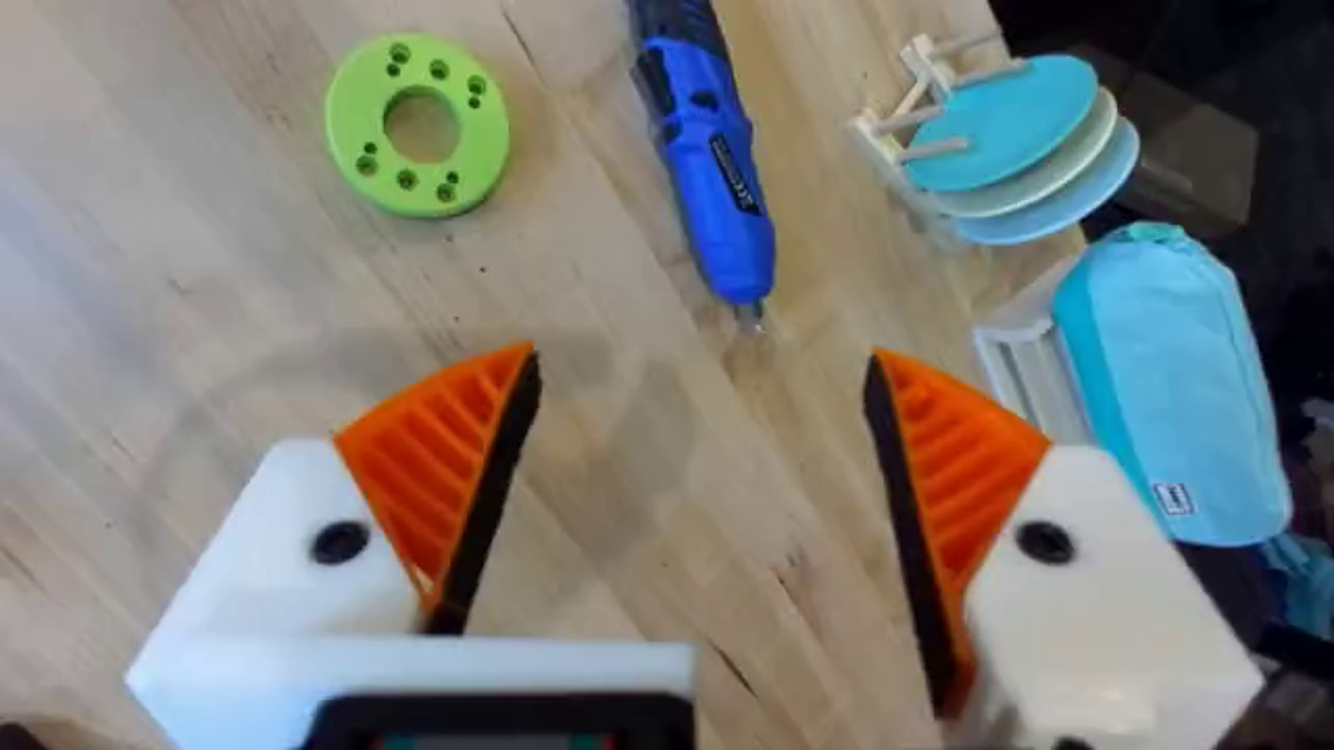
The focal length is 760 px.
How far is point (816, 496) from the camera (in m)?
0.521
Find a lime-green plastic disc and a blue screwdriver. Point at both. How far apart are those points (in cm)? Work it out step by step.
Lime-green plastic disc: at (401, 65), depth ≈ 38.4 cm
Blue screwdriver: at (682, 65), depth ≈ 42.0 cm
Difference in the image plane ≈ 14.3 cm
Depth difference = 42.0 − 38.4 = 3.6 cm
Distance = √(difference in the image plane² + depth difference²) = √(14.3² + 3.6²) = 14.7 cm
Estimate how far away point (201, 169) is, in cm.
36.5
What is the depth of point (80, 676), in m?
0.359
